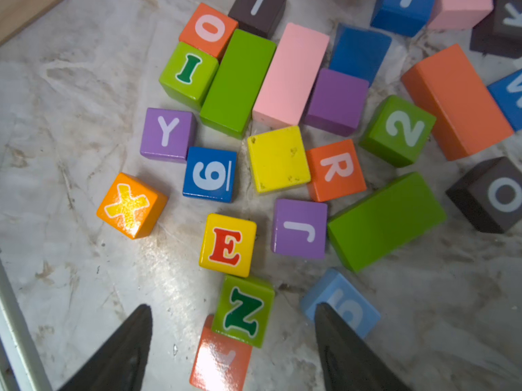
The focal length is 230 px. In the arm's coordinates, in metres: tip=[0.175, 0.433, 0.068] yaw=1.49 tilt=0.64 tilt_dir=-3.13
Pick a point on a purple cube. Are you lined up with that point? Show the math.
Purple cube: at (169, 127)
Spot straight below the gripper: (239, 296)
Gap right in the picture ≈ -0.044 m
Gap up in the picture ≈ 0.092 m
Picture right, in the arm's axes = (cos(yaw), sin(yaw)) = (cos(1.49), sin(1.49)) = (0.081, 0.997)
Picture up, in the arm's axes = (-sin(yaw), cos(yaw)) = (-0.997, 0.081)
Move = gap right · picture right + gap up · picture up = -0.044 · (0.081, 0.997) + 0.092 · (-0.997, 0.081) = (-0.095, -0.036) m
Goal = tip + move = (0.175, 0.433) + (-0.095, -0.036) = (0.080, 0.397) m
Length of the move = √((-0.095)² + (-0.036)²) = 0.102 m
Lined up (within 0.02 m)? 0.102 ≥ 0.02, so no
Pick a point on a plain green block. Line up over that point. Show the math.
Plain green block: at (230, 100)
Spot straight below the gripper: (239, 296)
Gap right in the picture ≈ -0.006 m
Gap up in the picture ≈ 0.107 m
Picture right, in the arm's axes = (cos(yaw), sin(yaw)) = (cos(1.49), sin(1.49)) = (0.081, 0.997)
Picture up, in the arm's axes = (-sin(yaw), cos(yaw)) = (-0.997, 0.081)
Move = gap right · picture right + gap up · picture up = -0.006 · (0.081, 0.997) + 0.107 · (-0.997, 0.081) = (-0.107, 0.003) m
Goal = tip + move = (0.175, 0.433) + (-0.107, 0.003) = (0.068, 0.436) m
Length of the move = √((-0.107)² + 0.003²) = 0.107 m
Lined up to begin with (within 0.02 m)? 0.107 ≥ 0.02, so no
